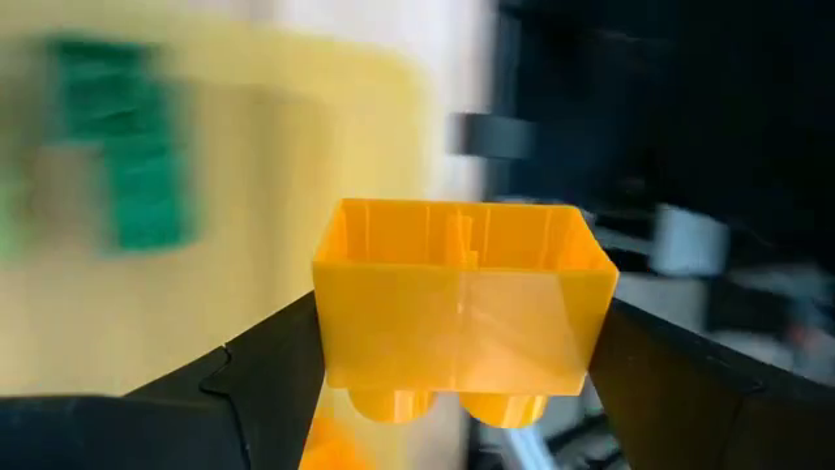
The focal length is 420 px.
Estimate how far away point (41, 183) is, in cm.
15.3
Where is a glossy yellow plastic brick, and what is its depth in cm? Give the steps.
Location: (465, 287)
Opposite edges: (318, 309), (603, 318)
Size in pixels = sqrt((603 - 318)^2 + (318 - 309)^2) = 285 px
True size: about 6.2 cm
Depth = focal length * true size / size in pixels = 420 * 6.2 / 285 = 9.1 cm
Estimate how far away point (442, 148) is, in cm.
25.4
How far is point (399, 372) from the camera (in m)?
0.100
